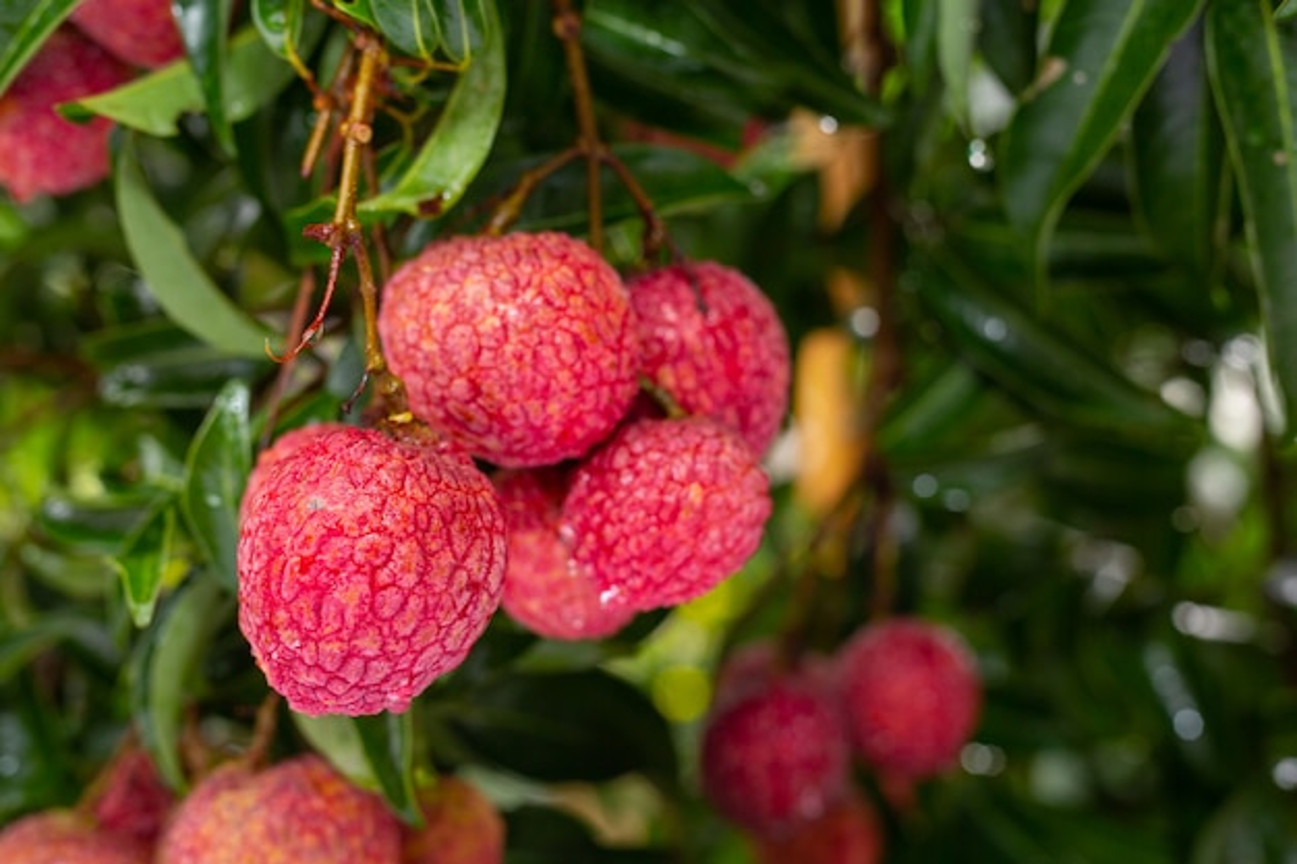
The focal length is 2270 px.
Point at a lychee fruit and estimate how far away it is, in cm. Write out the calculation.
Location: (365, 568)
Opposite edges: (318, 713), (405, 442)
Apparent span = sqrt((405 - 318)**2 + (713 - 442)**2) = 285 px
Physical span ~ 3.3 cm
Depth = focal length * physical span / apparent span = 2270 * 3.3 / 285 = 26.3 cm
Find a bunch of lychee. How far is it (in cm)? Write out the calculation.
Location: (512, 469)
Opposite edges: (247, 635), (769, 307)
Apparent span = sqrt((769 - 247)**2 + (635 - 307)**2) = 616 px
Physical span ~ 7.6 cm
Depth = focal length * physical span / apparent span = 2270 * 7.6 / 616 = 28.0 cm
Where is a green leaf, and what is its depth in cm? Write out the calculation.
Location: (179, 268)
Opposite edges: (117, 162), (239, 355)
Apparent span = sqrt((239 - 117)**2 + (355 - 162)**2) = 228 px
Physical span ~ 3.4 cm
Depth = focal length * physical span / apparent span = 2270 * 3.4 / 228 = 33.9 cm
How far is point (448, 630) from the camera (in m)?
0.263
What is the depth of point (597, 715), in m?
0.411
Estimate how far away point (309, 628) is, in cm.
25.9
